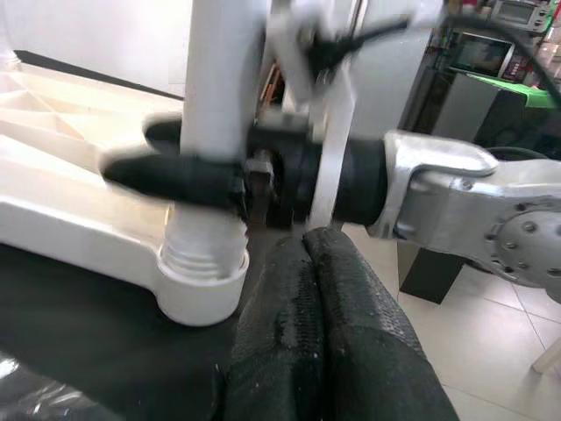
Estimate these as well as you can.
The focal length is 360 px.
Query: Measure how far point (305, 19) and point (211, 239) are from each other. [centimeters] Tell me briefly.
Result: Roughly 13.3 cm in a straight line.
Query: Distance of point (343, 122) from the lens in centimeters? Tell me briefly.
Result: Looks like 16.9 cm.
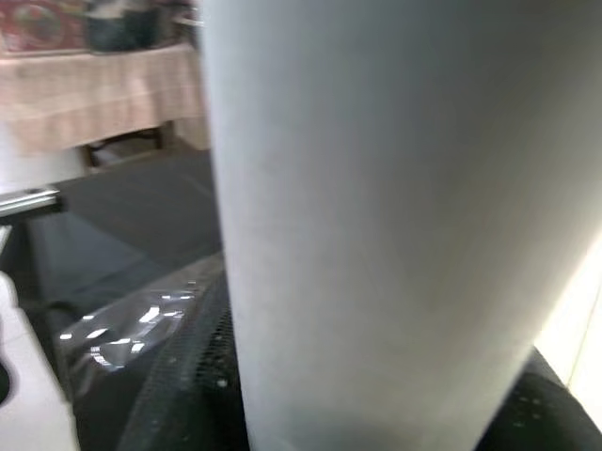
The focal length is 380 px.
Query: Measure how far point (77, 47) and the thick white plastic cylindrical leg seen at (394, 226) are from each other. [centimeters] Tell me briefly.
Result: Roughly 96.2 cm in a straight line.
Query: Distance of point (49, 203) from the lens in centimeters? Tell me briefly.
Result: Looks like 20.3 cm.
